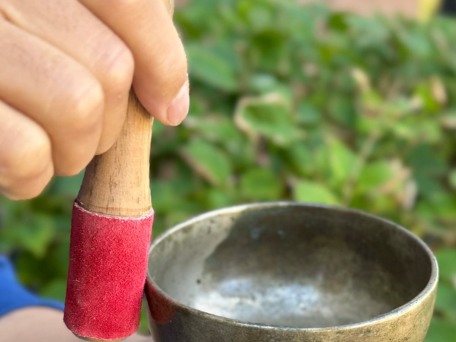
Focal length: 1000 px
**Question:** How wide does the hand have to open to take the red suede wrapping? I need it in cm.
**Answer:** 3.0

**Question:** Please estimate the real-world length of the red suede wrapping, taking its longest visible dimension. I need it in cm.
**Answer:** 4.7

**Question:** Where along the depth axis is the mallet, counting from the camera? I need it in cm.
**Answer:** 37.8

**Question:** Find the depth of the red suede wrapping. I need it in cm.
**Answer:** 38.3

